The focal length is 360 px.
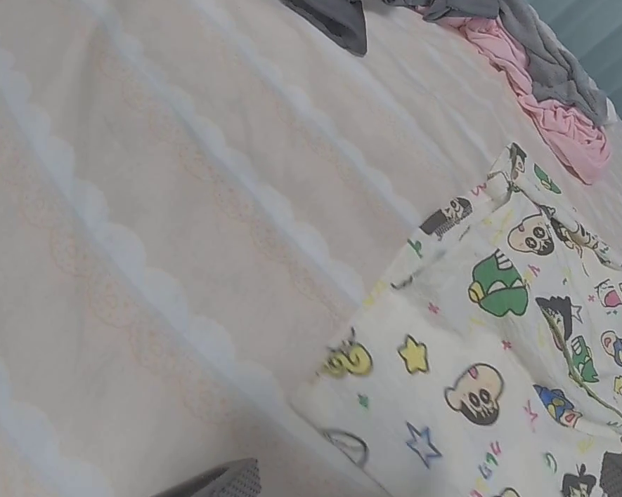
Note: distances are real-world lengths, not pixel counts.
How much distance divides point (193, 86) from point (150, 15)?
7.8 centimetres

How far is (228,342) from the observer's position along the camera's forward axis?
163mm

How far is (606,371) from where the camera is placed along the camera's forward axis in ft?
0.820

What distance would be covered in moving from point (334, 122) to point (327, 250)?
10.5 cm

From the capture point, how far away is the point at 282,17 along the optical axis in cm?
29.1

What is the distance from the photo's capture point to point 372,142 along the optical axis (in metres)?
0.263

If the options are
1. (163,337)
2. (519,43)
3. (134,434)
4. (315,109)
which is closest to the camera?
(134,434)

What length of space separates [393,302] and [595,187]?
18.52 inches

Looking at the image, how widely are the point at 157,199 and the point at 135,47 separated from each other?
0.116 m

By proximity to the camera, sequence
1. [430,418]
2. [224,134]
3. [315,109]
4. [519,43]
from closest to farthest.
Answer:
[430,418], [224,134], [315,109], [519,43]

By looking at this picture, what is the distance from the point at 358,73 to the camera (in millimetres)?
297

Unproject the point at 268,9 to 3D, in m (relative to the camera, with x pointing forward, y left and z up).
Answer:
(0.290, 0.047, 0.201)

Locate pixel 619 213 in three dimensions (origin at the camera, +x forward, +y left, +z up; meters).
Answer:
(0.455, -0.496, 0.072)

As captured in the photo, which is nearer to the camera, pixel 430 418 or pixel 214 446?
pixel 214 446

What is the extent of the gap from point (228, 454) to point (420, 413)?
10.0 cm

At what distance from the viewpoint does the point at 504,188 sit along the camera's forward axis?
0.280m

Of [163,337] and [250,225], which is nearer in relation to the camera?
[163,337]

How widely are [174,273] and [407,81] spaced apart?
273mm

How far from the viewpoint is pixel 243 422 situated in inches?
5.84

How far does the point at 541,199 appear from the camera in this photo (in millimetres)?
316

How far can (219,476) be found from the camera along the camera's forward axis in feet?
0.279

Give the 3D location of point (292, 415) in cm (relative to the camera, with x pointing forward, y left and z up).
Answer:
(15.6, 1.1, -7.4)

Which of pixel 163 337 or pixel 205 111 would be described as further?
pixel 205 111
